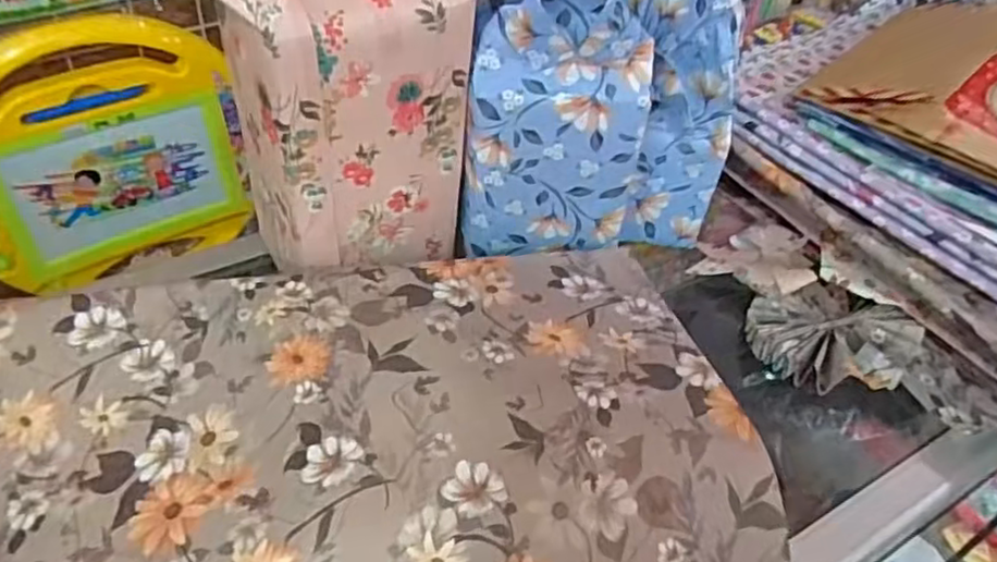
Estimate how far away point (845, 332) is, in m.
0.48
